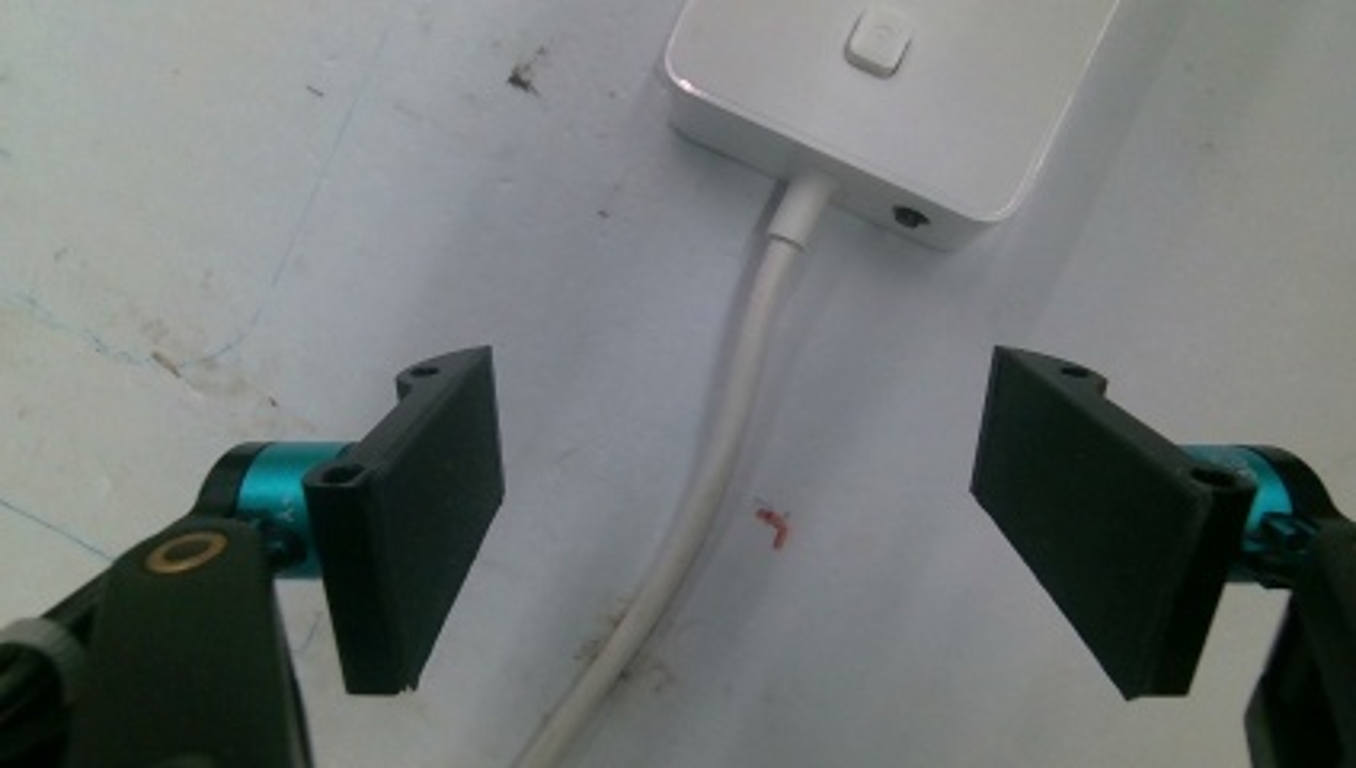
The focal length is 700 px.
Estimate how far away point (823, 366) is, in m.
0.178
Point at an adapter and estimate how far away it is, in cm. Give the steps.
Position in the image: (900, 94)
Endpoints: (676, 124), (1060, 124)
Apparent size = 1060 - 676 = 384 px
Real size ≈ 8.6 cm
Distance = focal length × real size / apparent size = 700 × 8.6 / 384 = 15.7 cm
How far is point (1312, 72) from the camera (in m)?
0.172
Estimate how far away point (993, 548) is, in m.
0.174
